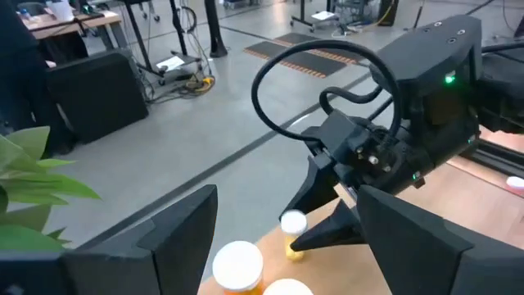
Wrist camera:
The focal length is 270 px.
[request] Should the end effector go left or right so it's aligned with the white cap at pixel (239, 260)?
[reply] Left
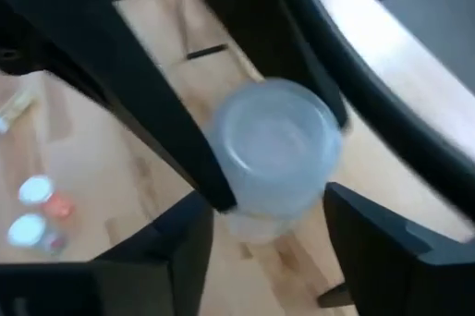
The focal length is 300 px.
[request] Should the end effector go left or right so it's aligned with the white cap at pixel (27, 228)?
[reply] Left
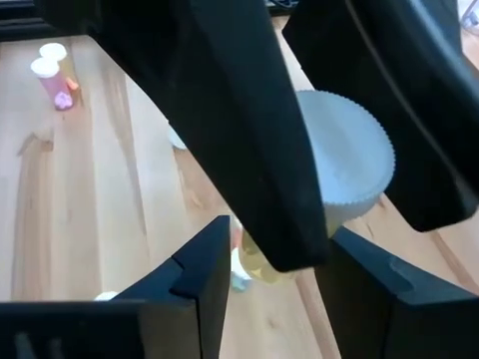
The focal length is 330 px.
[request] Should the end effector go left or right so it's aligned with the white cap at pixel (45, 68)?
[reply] Left
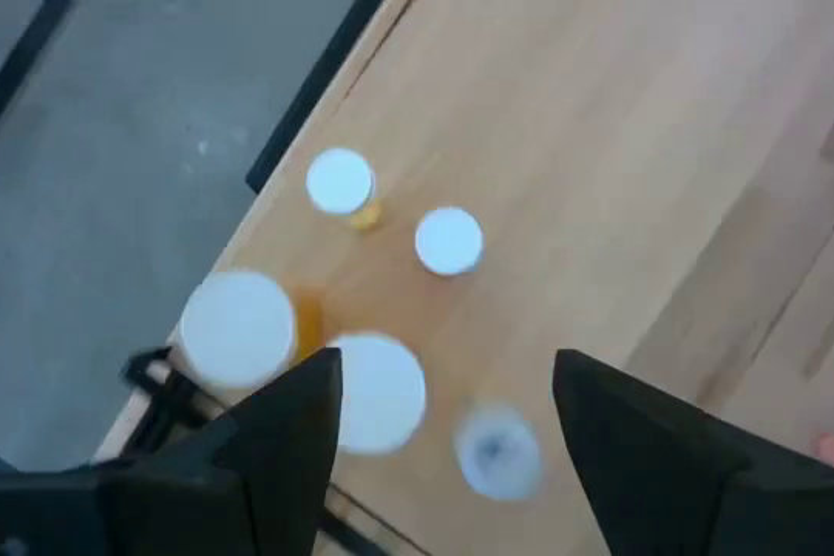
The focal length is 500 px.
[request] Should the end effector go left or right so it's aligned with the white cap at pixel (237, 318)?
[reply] Left
